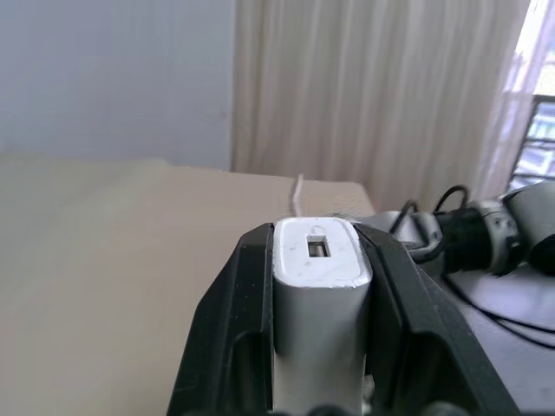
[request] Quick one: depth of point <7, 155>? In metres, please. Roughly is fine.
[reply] 0.8 metres
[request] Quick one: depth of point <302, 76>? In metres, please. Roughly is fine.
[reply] 1.5 metres
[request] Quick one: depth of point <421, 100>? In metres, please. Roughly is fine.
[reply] 1.5 metres
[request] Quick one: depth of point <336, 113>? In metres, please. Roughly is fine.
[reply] 1.5 metres
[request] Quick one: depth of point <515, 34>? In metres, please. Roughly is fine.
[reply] 1.3 metres
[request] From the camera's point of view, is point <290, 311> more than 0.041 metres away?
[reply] yes
